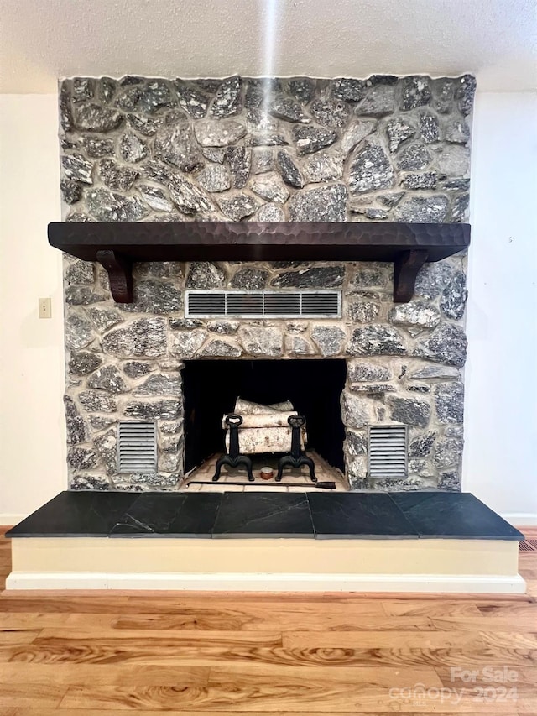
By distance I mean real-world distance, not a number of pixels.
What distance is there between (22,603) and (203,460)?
96 cm

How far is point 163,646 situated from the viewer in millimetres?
1128

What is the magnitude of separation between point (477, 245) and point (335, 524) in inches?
57.3

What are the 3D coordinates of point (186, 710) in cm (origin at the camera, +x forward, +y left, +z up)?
(95, 22, -96)

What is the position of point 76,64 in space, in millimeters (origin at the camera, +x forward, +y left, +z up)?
(1535, 836, 1281)

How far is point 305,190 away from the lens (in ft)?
5.28

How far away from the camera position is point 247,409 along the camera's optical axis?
1.89 metres

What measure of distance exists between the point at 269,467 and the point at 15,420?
52.4 inches

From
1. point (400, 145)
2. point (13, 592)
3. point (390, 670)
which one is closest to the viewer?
point (390, 670)

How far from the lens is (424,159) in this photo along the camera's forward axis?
5.29 feet

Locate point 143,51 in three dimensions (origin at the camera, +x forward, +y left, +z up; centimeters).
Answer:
(147, 52, 128)

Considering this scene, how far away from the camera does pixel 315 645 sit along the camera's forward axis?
113cm

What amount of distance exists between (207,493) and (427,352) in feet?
4.09

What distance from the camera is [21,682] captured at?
1025 millimetres

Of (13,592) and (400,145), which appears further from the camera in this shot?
(400,145)

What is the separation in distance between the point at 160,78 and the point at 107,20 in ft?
0.94

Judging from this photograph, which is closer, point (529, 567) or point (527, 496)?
point (529, 567)

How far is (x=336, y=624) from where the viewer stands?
1.21 meters

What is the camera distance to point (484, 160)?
1.69 meters

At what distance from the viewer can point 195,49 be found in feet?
4.76

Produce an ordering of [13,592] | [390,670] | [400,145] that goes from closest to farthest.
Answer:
[390,670], [13,592], [400,145]

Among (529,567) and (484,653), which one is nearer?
(484,653)

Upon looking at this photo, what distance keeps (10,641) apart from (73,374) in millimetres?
1005
